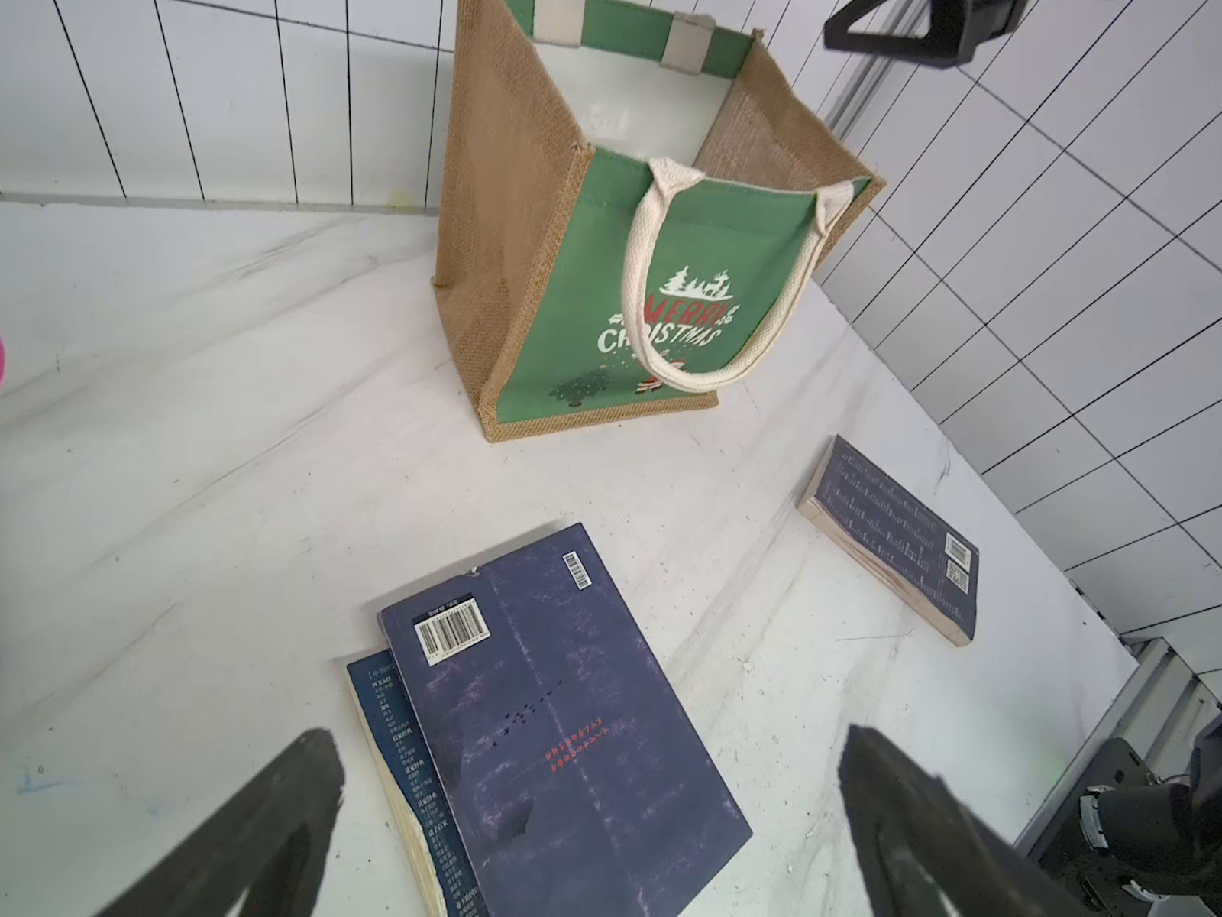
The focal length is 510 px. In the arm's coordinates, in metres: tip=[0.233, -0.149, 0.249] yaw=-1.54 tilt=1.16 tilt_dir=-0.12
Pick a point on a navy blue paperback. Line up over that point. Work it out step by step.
Navy blue paperback: pixel (383, 701)
Where the gripper would land: (432, 839)
Error right in the image: about -0.036 m
Error up in the image: about 0.057 m
Image right, in the arm's axes = (cos(yaw), sin(yaw)) = (cos(-1.54), sin(-1.54)) = (0.031, -1.000)
Image up, in the arm's axes = (-sin(yaw), cos(yaw)) = (1.000, 0.031)
Move = error right * image right + error up * image up = -0.036 * (0.031, -1.000) + 0.057 * (1.000, 0.031) = (0.056, 0.038) m
New position = tip + move = (0.233, -0.149) + (0.056, 0.038) = (0.289, -0.111) m
Distance to move = sqrt(0.056^2 + 0.038^2) = 0.068 m
Lined up already (within 0.02 m)? 0.068 >= 0.02, so no
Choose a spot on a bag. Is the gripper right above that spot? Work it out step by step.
Bag: pixel (628, 265)
Where the gripper would land: (432, 839)
Error right in the image: about 0.042 m
Error up in the image: about 0.232 m
Image right, in the arm's axes = (cos(yaw), sin(yaw)) = (cos(-1.54), sin(-1.54)) = (0.031, -1.000)
Image up, in the arm's axes = (-sin(yaw), cos(yaw)) = (1.000, 0.031)
Move = error right * image right + error up * image up = 0.042 * (0.031, -1.000) + 0.232 * (1.000, 0.031) = (0.233, -0.035) m
New position = tip + move = (0.233, -0.149) + (0.233, -0.035) = (0.466, -0.184) m
Distance to move = sqrt(0.233^2 + (-0.035)^2) = 0.236 m
Lined up (within 0.02 m)? 0.236 >= 0.02, so no
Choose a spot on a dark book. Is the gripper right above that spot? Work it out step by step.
Dark book: pixel (597, 816)
Where the gripper would land: (432, 839)
Error right in the image: about 0.085 m
Error up in the image: about 0.010 m
Image right, in the arm's axes = (cos(yaw), sin(yaw)) = (cos(-1.54), sin(-1.54)) = (0.031, -1.000)
Image up, in the arm's axes = (-sin(yaw), cos(yaw)) = (1.000, 0.031)
Move = error right * image right + error up * image up = 0.085 * (0.031, -1.000) + 0.010 * (1.000, 0.031) = (0.013, -0.085) m
New position = tip + move = (0.233, -0.149) + (0.013, -0.085) = (0.246, -0.234) m
Distance to move = sqrt(0.013^2 + (-0.085)^2) = 0.086 m
Lined up (within 0.02 m)? 0.086 >= 0.02, so no
